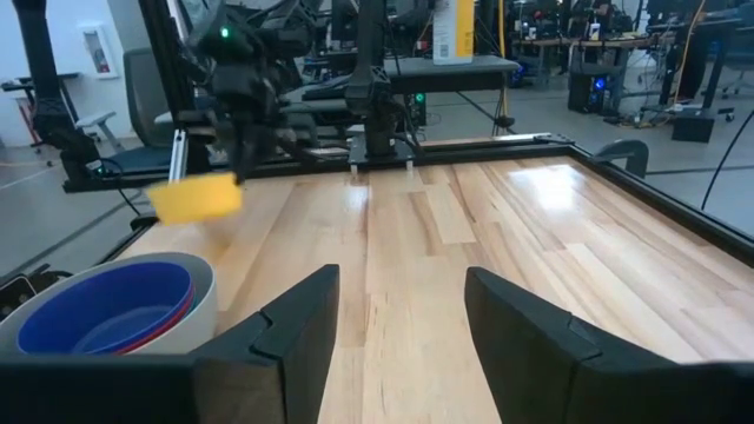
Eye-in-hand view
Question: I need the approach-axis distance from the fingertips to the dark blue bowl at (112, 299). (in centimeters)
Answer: Around 21.2 centimeters to go.

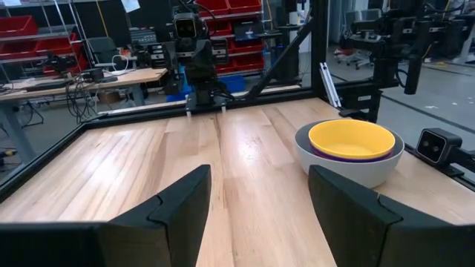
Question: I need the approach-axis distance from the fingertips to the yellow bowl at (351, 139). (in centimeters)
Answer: Around 27.6 centimeters to go.

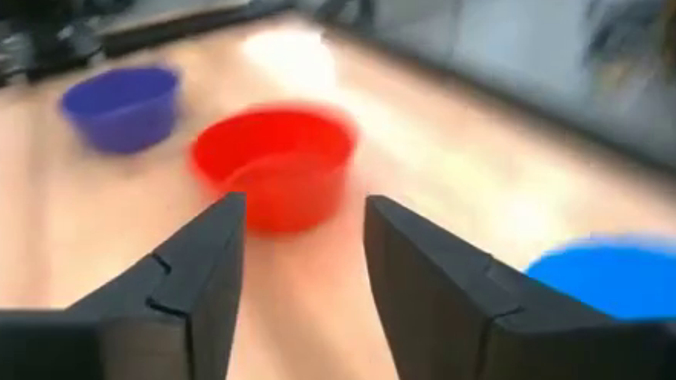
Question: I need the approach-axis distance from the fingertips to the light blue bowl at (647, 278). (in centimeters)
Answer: Around 9.5 centimeters to go.

